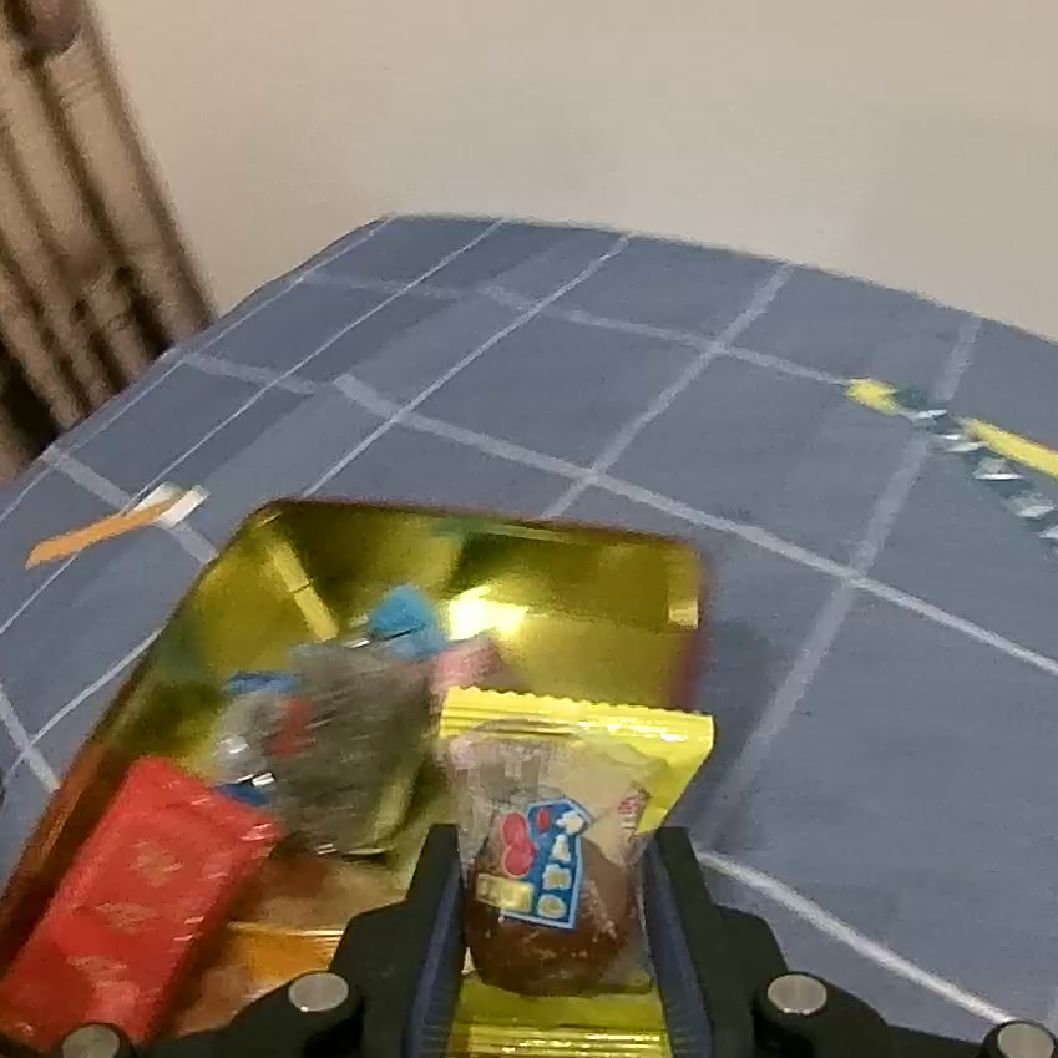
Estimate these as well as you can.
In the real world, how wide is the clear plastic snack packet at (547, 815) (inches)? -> 0.9
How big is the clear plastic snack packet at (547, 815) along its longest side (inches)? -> 1.6
